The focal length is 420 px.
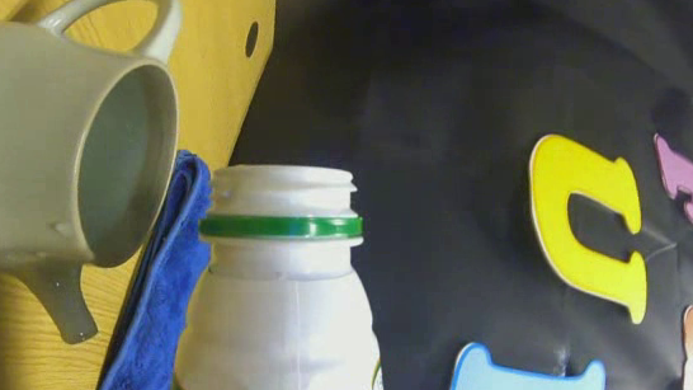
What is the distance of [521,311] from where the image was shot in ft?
1.638

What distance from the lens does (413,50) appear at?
2.106ft

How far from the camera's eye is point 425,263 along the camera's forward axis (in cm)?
51.0

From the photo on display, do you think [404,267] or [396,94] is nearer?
[404,267]

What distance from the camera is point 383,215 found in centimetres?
53.4

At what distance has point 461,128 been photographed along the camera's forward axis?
2.071 feet

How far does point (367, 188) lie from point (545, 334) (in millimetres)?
340

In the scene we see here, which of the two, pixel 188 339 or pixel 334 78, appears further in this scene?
pixel 334 78

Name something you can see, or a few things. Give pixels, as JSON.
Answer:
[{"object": "pale grey teapot", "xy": [15, 153]}, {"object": "folded blue cloth", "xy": [155, 325]}]

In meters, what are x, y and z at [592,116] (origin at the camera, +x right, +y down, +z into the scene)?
(0.496, -0.203, 0.696)

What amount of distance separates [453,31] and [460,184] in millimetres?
321

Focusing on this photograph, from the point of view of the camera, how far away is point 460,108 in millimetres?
648

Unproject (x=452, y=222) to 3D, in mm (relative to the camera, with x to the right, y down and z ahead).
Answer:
(146, 39, 544)

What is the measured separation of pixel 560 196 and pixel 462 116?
21.3 cm

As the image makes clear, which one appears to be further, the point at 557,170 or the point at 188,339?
the point at 557,170

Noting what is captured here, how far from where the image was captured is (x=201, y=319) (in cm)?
8.3

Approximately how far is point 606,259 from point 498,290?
0.243 meters

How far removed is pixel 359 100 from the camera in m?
0.635
